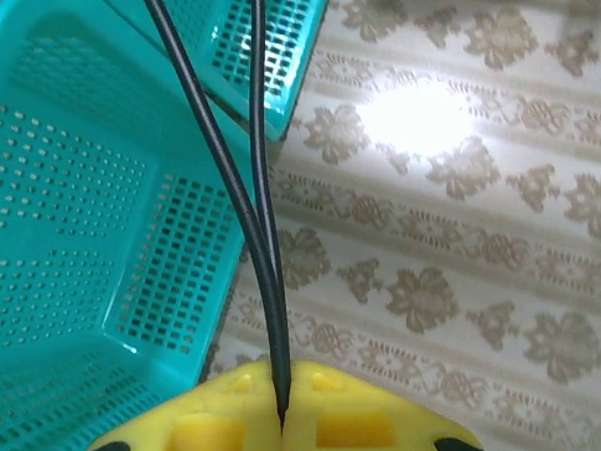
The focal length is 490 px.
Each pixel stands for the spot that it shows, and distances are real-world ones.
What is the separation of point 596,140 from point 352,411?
50.9cm

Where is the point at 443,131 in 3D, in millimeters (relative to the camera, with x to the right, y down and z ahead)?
(148, -98, 508)

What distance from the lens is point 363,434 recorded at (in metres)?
0.08

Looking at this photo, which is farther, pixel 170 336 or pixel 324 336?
pixel 324 336

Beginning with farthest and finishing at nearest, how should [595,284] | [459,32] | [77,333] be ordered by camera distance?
[459,32]
[595,284]
[77,333]

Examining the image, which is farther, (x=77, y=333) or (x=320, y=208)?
(x=320, y=208)

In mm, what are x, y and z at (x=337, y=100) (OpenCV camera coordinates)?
(40, -137, 528)

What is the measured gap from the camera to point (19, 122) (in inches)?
11.67

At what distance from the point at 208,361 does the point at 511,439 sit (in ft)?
1.02

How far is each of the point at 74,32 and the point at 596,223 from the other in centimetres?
48.0

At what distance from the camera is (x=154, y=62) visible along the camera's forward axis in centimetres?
24.3

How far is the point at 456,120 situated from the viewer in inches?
19.94

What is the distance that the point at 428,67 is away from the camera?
514mm

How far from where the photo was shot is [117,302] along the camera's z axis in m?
0.47

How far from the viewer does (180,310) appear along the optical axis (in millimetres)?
481

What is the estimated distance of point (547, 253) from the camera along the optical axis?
48.5 centimetres

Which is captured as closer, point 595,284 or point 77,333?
point 77,333

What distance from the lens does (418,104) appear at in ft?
1.69

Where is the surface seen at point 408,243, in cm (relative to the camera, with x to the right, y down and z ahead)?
(11.0, 1.8, 50.7)

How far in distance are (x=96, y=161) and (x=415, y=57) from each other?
34.5 centimetres

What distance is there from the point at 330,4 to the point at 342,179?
0.20 meters

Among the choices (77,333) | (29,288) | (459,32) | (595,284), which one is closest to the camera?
(29,288)

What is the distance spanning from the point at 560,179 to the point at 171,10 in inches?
15.97
